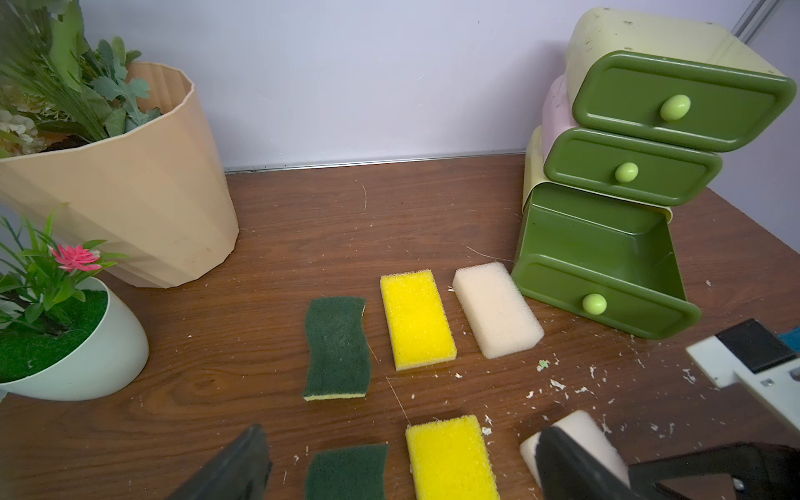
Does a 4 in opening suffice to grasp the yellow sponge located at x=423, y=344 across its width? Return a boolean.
True
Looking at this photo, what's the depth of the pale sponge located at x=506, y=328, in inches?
13.0 in.
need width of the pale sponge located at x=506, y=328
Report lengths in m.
0.077 m.
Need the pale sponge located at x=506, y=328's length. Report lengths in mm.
112 mm.
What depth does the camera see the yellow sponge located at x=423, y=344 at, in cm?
31.7 cm.
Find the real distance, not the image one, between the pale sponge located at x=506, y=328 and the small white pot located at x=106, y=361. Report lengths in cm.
40.2 cm.
